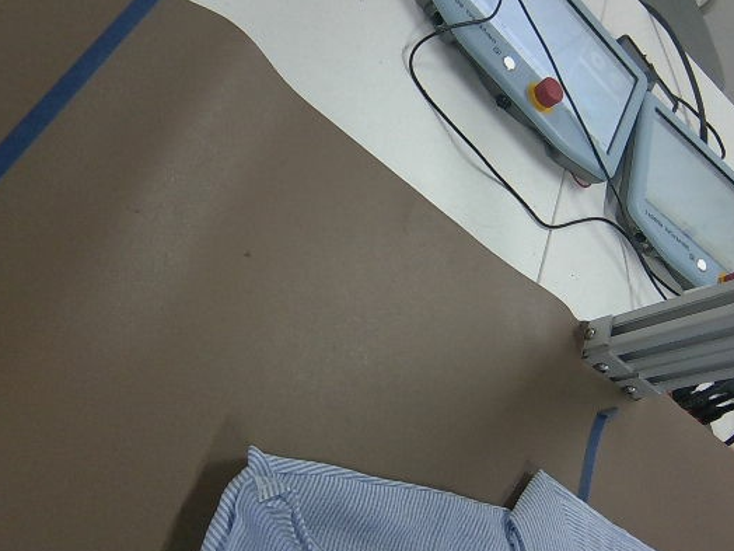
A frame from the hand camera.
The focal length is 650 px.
I'd like the distance from the camera to the surface at (205, 324). I need it in meters. Leave out the unit.
=> 0.323
Say which is nearer to the lens: the surface at (601, 519) or the surface at (223, 212).
=> surface at (223, 212)
How far is it from the surface at (205, 324) over to the surface at (399, 543) (meters)? Leave out the unit.
=> 0.158
From the surface at (206, 13), how far is the surface at (168, 325) (meters)? Leave out the unit.
=> 0.193
How far off is the surface at (399, 543) from whoever took this picture (meters)? Leave out the unit.
=> 0.349
what depth is the surface at (168, 325) at
I need it in meters. Leave out the unit.
=> 0.312
